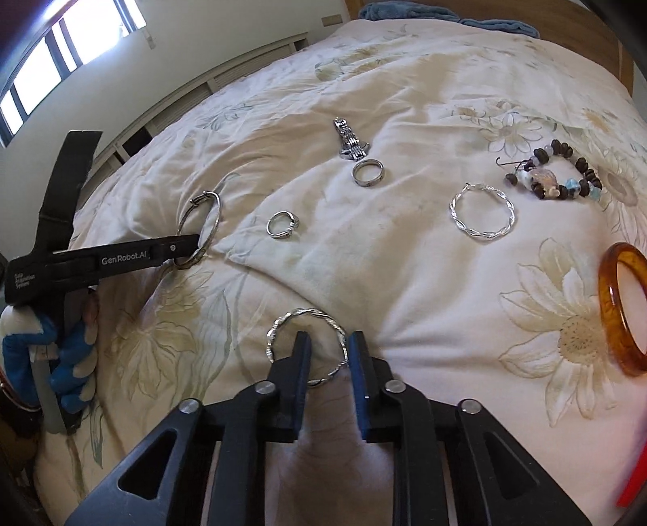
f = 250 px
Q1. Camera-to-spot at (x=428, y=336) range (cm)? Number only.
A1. 9.1

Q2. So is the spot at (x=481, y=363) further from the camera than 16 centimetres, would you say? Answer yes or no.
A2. no

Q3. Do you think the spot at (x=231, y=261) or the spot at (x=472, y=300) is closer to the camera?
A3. spot at (x=472, y=300)

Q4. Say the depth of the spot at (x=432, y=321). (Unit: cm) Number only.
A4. 9.4

